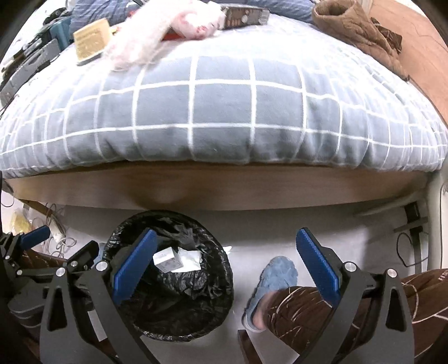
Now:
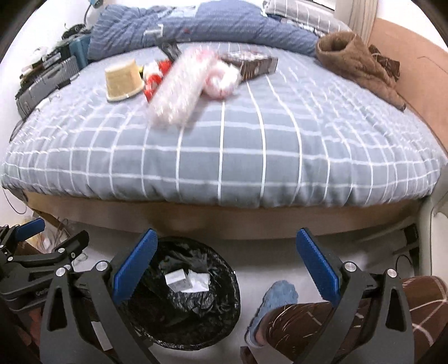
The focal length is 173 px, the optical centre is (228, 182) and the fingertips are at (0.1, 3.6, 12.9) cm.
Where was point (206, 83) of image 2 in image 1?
[180, 21]
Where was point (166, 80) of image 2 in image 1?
[130, 20]
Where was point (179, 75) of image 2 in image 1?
[146, 12]
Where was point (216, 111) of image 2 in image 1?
[190, 46]
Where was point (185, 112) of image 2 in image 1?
[150, 48]
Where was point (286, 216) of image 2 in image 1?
[286, 181]
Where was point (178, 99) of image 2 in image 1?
[142, 34]
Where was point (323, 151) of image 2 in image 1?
[332, 92]
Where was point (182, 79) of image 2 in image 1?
[148, 15]
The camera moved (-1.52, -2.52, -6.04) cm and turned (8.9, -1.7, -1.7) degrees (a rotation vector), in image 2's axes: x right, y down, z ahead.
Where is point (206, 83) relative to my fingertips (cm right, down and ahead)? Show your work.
Match in image 1: (180, 21)
Lens distortion: too large to triangulate
Depth by eye ~ 22.1 cm
Right of the camera ~ -3.1 cm
Down from the camera ~ -14.4 cm
Offset = (right, down, depth) - fingertips = (-3.1, -14.4, 22.1) - (0.1, 3.6, 12.9) = (-3.2, -18.0, 9.2) cm
Between the fingers? no
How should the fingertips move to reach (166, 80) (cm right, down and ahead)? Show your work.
Match in image 1: (130, 20)
Lens distortion: too large to triangulate
Depth by eye ~ 19.2 cm
Right of the camera ~ -8.3 cm
Down from the camera ~ -13.7 cm
Offset = (right, down, depth) - fingertips = (-8.3, -13.7, 19.2) - (0.1, 3.6, 12.9) = (-8.4, -17.3, 6.3) cm
Between the fingers? no
